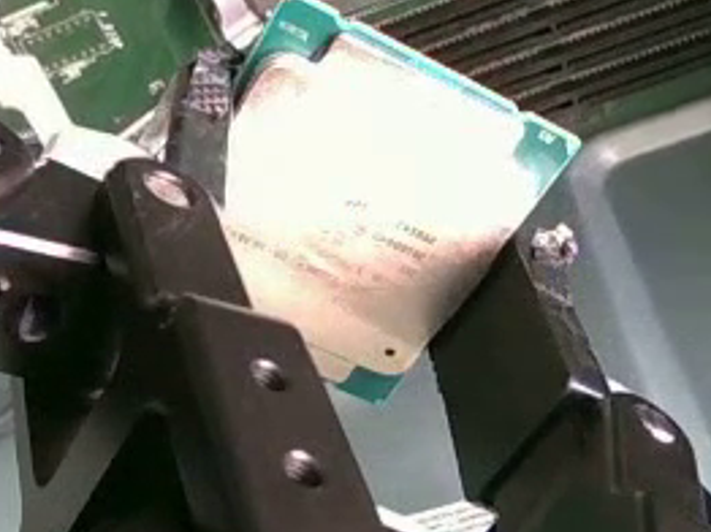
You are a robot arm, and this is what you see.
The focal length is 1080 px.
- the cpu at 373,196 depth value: 15 cm
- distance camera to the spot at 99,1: 24 cm
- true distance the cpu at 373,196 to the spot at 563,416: 4 cm
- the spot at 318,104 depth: 14 cm
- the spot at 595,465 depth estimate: 12 cm
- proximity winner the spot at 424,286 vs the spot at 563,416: the spot at 563,416
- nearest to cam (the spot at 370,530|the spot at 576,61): the spot at 370,530
